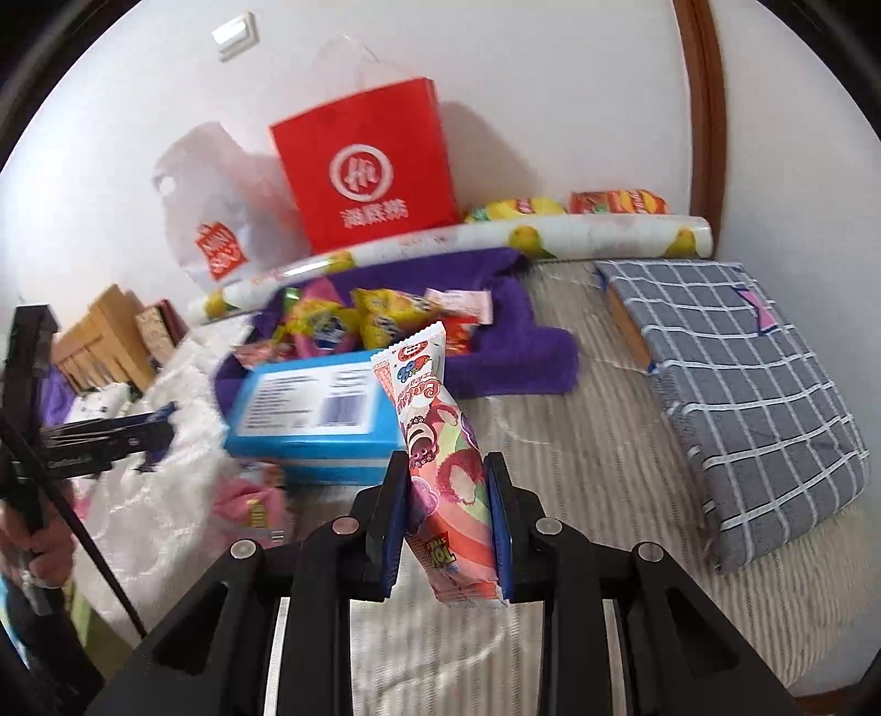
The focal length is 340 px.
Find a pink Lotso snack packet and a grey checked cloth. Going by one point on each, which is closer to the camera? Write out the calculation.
Pink Lotso snack packet: pixel (451, 525), depth ≈ 9.0 cm
Grey checked cloth: pixel (683, 307), depth ≈ 27.6 cm
Compare the depths: 9.0 < 27.6
Closer: pink Lotso snack packet
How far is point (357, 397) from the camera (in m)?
0.220
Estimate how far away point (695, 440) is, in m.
0.179
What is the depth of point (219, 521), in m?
0.168
